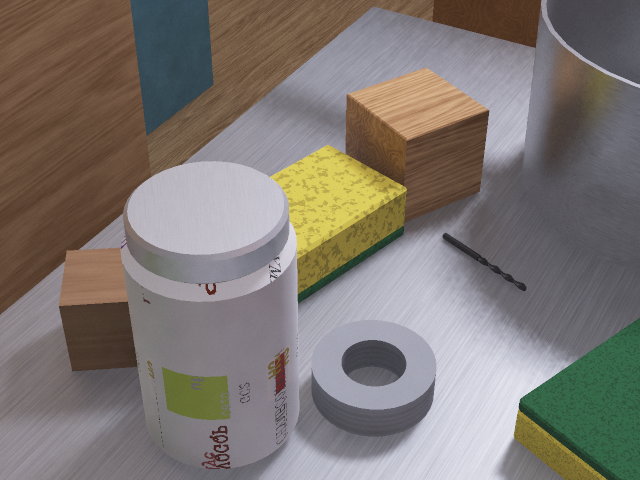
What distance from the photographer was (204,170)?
17.73 inches

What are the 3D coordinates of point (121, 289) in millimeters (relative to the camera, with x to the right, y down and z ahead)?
(-98, 24, 516)

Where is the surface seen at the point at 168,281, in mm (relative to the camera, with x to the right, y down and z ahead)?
(-60, 17, 417)

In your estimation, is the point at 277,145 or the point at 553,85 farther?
the point at 277,145

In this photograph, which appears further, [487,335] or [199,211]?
[487,335]

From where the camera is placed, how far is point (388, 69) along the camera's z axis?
779 mm

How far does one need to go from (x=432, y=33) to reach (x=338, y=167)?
0.251 meters

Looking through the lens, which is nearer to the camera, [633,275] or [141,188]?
[141,188]

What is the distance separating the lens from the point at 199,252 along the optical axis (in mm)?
407

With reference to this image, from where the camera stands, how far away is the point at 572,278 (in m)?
0.592

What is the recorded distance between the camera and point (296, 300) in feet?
1.499

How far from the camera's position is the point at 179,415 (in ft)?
1.509

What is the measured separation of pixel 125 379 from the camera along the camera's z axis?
1.740ft

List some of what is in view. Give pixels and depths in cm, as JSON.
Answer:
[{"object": "cube", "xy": [419, 138], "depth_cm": 59.8}, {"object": "jar", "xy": [214, 311], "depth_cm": 41.8}]

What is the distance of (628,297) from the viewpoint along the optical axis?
0.580 meters

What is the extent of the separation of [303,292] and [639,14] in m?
0.308

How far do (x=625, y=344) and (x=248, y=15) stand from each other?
2188 millimetres

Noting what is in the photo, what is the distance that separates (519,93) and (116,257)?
34.8 cm
